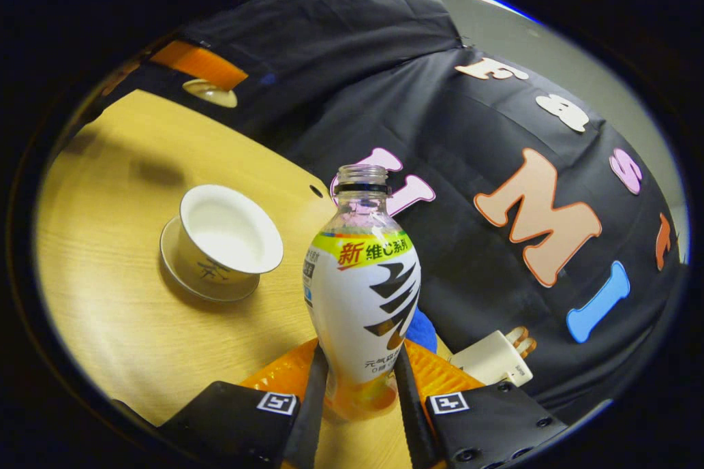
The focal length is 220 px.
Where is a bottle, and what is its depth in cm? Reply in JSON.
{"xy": [361, 268], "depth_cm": 8.7}
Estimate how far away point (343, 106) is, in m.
0.75
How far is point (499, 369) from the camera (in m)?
0.27
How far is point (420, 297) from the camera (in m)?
0.62
